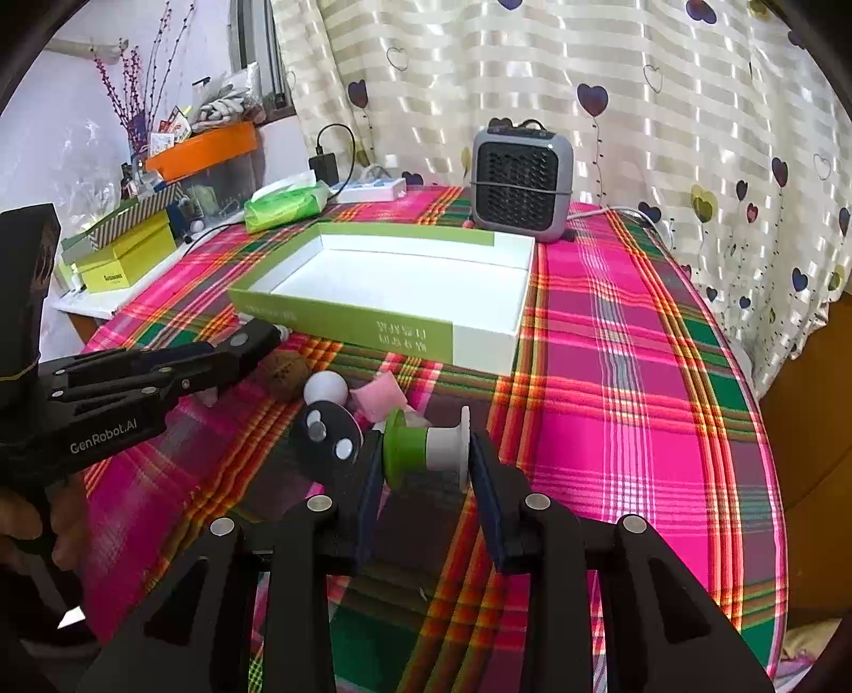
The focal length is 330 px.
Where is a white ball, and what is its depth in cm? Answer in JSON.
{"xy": [326, 388], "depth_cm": 17.6}
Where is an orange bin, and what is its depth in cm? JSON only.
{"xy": [203, 148], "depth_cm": 44.0}
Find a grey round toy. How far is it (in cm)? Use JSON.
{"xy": [328, 437], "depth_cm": 15.4}
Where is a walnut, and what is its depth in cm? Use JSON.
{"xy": [288, 372], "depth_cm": 18.2}
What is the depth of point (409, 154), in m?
0.534
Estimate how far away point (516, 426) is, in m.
0.173
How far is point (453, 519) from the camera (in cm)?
13.7
